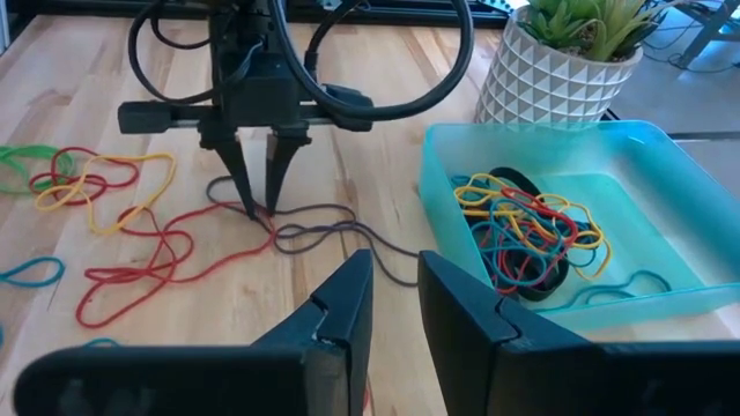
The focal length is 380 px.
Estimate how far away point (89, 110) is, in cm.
39.6
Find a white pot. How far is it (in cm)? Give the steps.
Position in the image: (546, 86)
Edge pixels: (493, 61), (608, 103)
Size in the image = sqrt((608 - 493)^2 + (103 - 61)^2) = 122 px
True size ≈ 11.9 cm
Distance from the camera = focal length * true size / size in the image = 380 * 11.9 / 122 = 37.1 cm
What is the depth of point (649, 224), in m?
0.380
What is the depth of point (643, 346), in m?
0.036
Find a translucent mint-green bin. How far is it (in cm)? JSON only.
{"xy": [609, 163], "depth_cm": 41.9}
